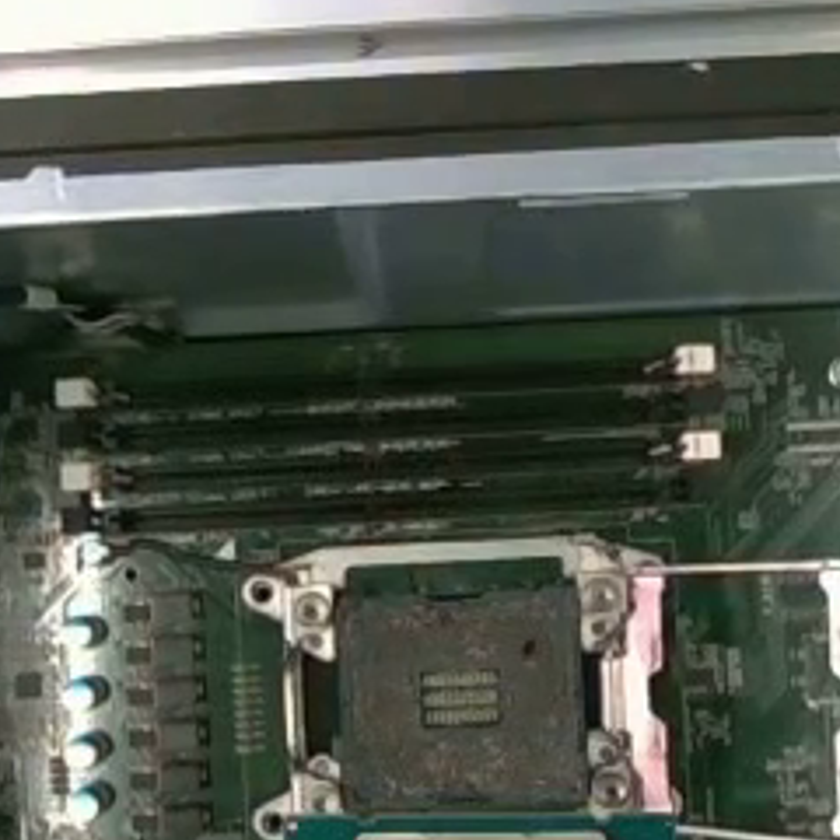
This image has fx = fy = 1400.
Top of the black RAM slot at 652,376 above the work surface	24 mm
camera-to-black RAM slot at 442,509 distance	341 mm
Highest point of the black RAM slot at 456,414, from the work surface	29 mm
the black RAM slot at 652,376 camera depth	338 mm
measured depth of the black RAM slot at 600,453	340 mm
